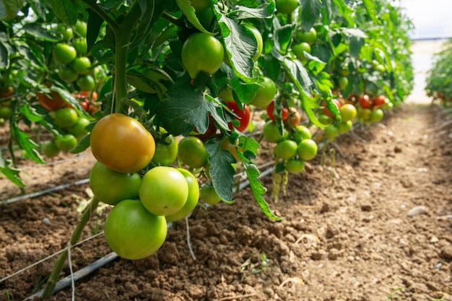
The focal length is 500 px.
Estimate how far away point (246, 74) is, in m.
0.594
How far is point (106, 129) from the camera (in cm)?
58.0
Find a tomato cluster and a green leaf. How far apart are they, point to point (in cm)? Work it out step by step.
Tomato cluster: pixel (138, 190), depth ≈ 61.1 cm
Green leaf: pixel (239, 48), depth ≈ 60.9 cm
Offset in the image plane ≈ 21.1 cm
Depth offset = 61.1 - 60.9 = 0.2 cm
Distance = √(offset in the image plane² + depth offset²) = √(21.1² + 0.2²) = 21.1 cm
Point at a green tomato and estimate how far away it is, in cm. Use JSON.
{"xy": [134, 230], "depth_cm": 58.2}
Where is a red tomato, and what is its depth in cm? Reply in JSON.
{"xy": [240, 115], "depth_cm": 90.5}
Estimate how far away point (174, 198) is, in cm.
57.9
